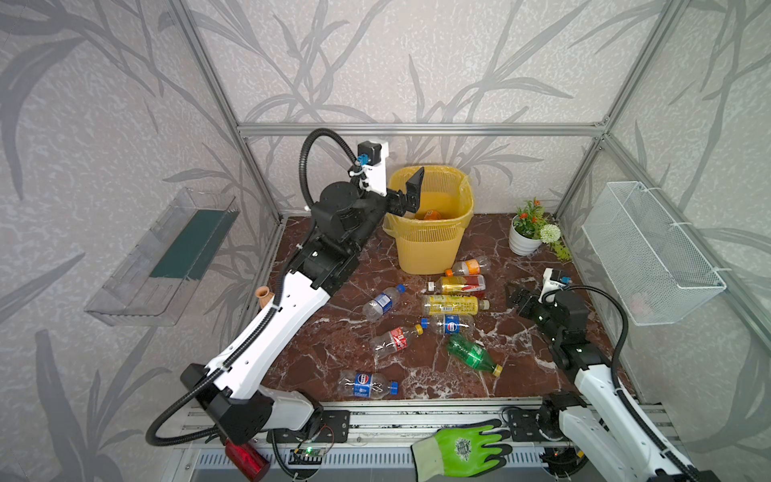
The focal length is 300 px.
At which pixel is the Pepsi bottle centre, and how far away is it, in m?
(444, 324), 0.873 m
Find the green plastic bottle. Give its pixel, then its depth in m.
(474, 354), 0.811 m
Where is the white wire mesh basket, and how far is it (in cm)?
(668, 285), 61.8 cm
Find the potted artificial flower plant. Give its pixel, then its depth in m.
(532, 226), 1.000 m
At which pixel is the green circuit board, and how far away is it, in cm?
(313, 454), 71.6 cm
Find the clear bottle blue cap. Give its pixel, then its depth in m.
(381, 303), 0.916 m
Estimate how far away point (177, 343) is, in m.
0.744
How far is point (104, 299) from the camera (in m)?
0.560
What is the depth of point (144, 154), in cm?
64.8
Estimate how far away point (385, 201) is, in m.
0.526
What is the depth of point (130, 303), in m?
0.613
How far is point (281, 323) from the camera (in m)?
0.421
